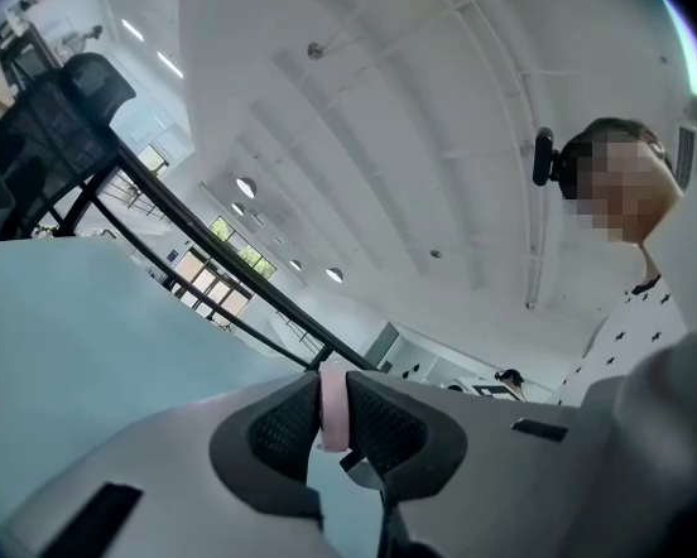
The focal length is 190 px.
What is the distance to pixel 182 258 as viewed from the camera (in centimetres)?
533.9

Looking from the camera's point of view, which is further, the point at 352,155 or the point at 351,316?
the point at 351,316

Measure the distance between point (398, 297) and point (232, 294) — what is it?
6.013 meters

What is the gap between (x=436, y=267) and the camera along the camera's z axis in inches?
166.77

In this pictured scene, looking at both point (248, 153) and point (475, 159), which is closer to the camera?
point (475, 159)

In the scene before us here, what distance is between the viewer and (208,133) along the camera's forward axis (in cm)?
285.5

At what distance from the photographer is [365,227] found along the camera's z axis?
4626mm

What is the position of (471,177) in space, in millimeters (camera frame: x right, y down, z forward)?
(1674, -1349, 2181)

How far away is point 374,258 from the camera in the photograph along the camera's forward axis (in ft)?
18.053

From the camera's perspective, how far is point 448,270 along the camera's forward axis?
403.3 cm

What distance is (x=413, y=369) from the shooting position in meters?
5.104

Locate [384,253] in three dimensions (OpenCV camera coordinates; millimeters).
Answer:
(957, -685, 5016)

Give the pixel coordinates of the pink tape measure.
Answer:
(335, 419)

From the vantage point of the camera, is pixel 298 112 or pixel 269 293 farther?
pixel 298 112

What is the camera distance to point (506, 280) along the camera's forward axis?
3042 mm

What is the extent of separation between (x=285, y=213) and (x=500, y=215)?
5529 millimetres

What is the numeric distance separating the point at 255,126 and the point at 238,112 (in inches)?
21.19

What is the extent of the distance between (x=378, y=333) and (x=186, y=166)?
6667 mm
